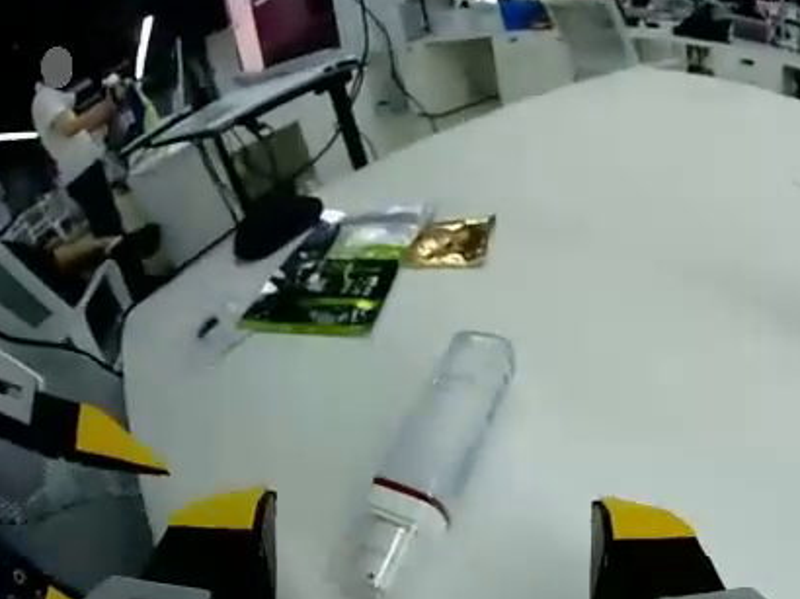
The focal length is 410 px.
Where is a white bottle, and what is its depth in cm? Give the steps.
Location: (430, 461)
Opposite edges: (390, 448), (466, 480)
Size in pixels = √((466 - 390)² + (480 - 448)²) = 82 px
Physical size ≈ 3.0 cm
Depth = focal length × physical size / size in pixels = 410 × 3.0 / 82 = 15.0 cm
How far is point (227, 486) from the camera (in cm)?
17.5
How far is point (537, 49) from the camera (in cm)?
212.8
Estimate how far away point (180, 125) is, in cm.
56.2
